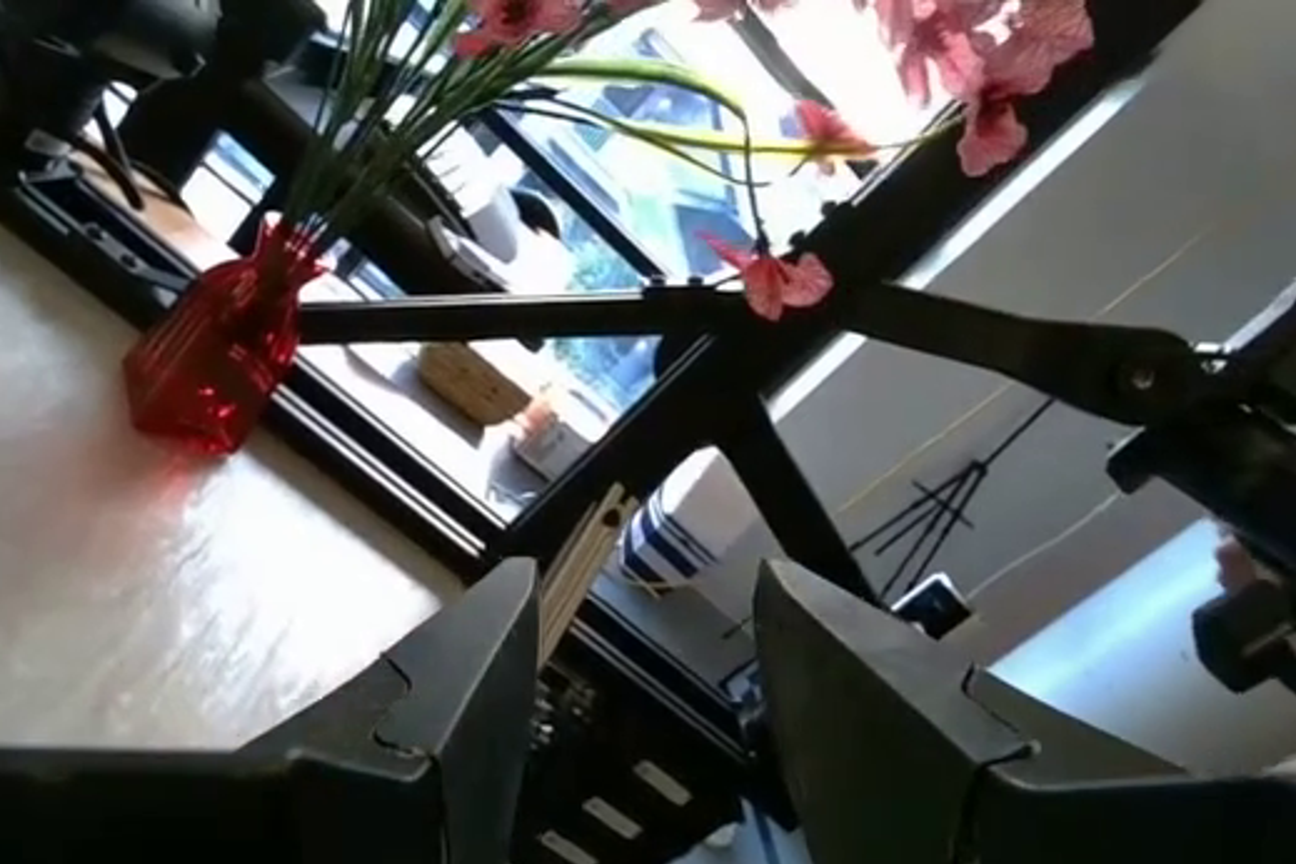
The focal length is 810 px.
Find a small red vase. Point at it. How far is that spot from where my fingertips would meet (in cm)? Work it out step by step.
Where the fingertips would meet: at (624, 598), depth ≈ 11.0 cm
Small red vase: at (206, 365), depth ≈ 36.6 cm
Ahead = object depth - fingertip depth = 36.6 - 11.0 = 25.6 cm
Right of the fingertips ≈ -16.6 cm
Down from the fingertips ≈ -6.1 cm
Distance = sqrt(ahead^2 + right^2 + down^2) = sqrt(25.6^2 + (-16.6)^2 + (-6.1)^2) = 31.1 cm
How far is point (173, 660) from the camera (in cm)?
29.7
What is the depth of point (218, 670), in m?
0.311
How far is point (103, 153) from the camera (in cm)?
45.3
